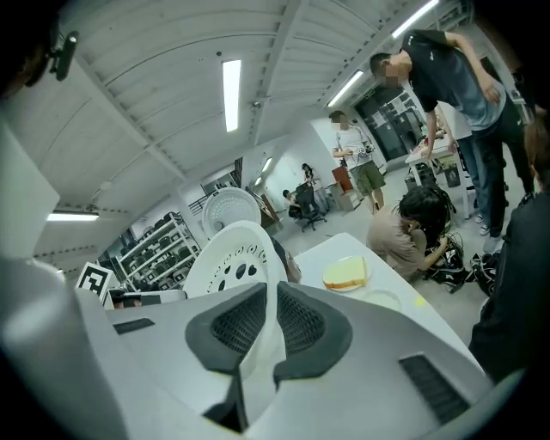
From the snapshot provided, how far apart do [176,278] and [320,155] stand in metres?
4.642

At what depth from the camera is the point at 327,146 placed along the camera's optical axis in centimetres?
278.5

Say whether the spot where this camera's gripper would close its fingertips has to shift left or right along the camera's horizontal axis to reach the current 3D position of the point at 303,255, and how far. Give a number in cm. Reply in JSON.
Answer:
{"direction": "right", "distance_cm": 16.9}

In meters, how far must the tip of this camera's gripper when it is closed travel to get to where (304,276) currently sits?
0.443

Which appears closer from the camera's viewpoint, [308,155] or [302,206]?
[302,206]

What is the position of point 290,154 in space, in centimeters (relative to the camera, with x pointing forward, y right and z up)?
(400.4, 59.2, 208.9)

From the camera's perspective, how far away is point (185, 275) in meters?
2.492

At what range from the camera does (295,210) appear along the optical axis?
318.9 centimetres

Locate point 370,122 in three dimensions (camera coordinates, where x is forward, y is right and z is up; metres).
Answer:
(3.057, 3.188, 3.104)

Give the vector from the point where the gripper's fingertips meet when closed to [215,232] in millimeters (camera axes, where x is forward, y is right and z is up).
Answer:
(439, -248, -13)

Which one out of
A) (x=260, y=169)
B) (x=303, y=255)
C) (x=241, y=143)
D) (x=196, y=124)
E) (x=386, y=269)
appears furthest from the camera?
(x=260, y=169)

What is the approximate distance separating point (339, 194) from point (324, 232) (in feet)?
3.388

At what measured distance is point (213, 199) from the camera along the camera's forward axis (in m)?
0.535

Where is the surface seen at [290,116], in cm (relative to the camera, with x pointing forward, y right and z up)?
(290.7, 45.3, 267.5)

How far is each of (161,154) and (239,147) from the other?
1.974 meters

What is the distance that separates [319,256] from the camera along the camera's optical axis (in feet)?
1.849

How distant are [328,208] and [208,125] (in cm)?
350.8

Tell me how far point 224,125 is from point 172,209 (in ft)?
9.480

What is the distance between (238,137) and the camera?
2.807 metres

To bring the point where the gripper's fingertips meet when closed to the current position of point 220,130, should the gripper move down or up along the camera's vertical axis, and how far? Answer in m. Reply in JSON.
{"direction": "up", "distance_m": 1.822}

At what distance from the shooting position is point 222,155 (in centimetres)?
307.4

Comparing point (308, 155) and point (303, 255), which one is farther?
point (308, 155)

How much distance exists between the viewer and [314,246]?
2261 mm

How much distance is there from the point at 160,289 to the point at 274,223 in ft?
13.873

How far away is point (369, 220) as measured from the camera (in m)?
1.903

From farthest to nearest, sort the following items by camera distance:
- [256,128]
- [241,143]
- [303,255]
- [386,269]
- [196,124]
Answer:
[241,143] > [256,128] > [196,124] > [303,255] > [386,269]

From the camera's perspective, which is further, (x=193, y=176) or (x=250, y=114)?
(x=193, y=176)
